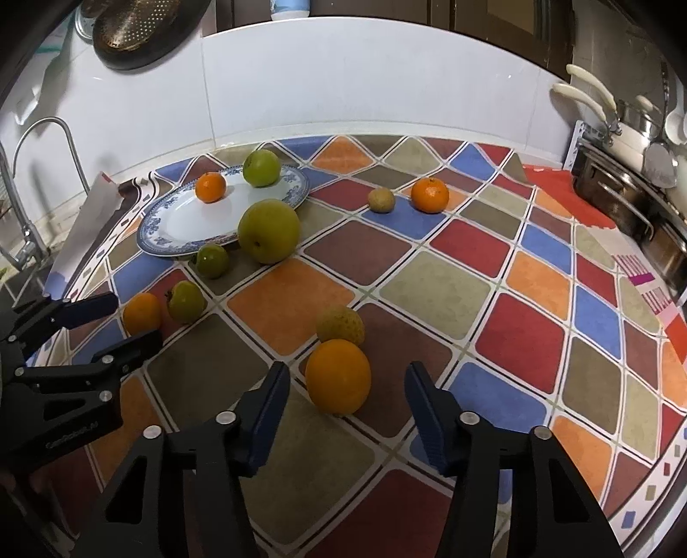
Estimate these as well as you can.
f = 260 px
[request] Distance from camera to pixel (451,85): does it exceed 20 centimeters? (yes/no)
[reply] Yes.
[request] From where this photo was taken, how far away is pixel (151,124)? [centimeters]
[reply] Approximately 27.7 centimeters.
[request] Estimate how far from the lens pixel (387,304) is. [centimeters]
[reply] Approximately 17.8 centimeters.
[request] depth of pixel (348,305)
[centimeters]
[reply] Approximately 17.8 centimeters.
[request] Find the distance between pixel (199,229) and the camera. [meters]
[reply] Approximately 0.244 meters.
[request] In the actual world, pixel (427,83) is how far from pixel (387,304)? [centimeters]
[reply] Approximately 38.2 centimeters.
